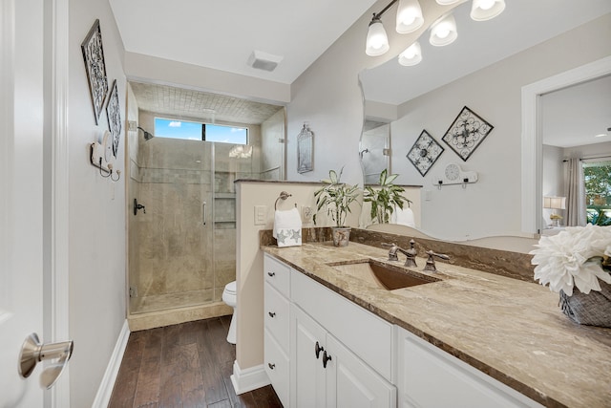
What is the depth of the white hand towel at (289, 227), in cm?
173.5
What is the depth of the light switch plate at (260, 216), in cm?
176.5
